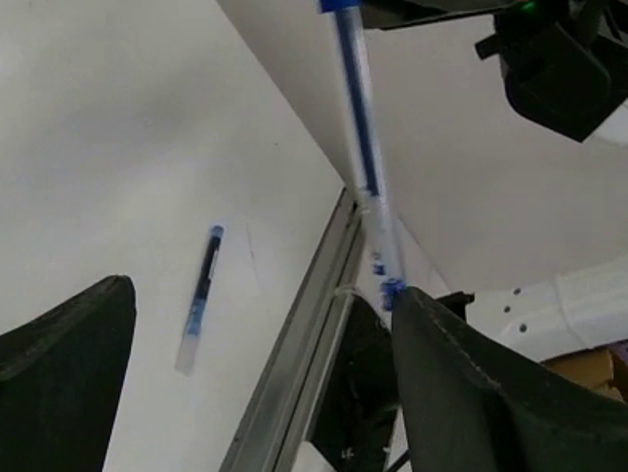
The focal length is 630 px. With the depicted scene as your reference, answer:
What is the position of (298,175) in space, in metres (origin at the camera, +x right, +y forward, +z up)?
(-0.019, 0.707, 0.069)

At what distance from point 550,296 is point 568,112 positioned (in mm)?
228

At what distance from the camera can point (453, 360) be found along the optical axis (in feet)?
0.32

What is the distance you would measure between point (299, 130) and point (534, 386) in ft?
2.24

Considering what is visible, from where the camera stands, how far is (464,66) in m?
0.73

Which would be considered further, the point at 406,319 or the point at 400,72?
the point at 400,72

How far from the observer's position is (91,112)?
0.48 meters

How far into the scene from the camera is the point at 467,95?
0.75 m

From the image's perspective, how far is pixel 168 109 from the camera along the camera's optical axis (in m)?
0.56

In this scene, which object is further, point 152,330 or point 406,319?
point 152,330

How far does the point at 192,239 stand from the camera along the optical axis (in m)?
0.53

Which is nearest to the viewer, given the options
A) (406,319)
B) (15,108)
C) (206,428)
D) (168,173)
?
(406,319)

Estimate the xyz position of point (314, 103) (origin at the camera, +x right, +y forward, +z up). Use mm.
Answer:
(-1, 805, 170)

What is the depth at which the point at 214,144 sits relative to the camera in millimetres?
601

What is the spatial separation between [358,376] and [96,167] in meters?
0.32

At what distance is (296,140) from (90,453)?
2.082 feet

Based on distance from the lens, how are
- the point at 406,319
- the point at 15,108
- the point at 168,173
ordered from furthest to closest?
the point at 168,173 → the point at 15,108 → the point at 406,319

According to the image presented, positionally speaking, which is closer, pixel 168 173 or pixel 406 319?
pixel 406 319

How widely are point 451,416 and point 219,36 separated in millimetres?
644

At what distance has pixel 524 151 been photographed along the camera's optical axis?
30.32 inches

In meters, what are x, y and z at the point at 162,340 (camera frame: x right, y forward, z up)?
(-0.112, 0.460, -0.077)

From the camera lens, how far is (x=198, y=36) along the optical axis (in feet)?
2.12

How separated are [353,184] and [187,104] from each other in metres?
0.29
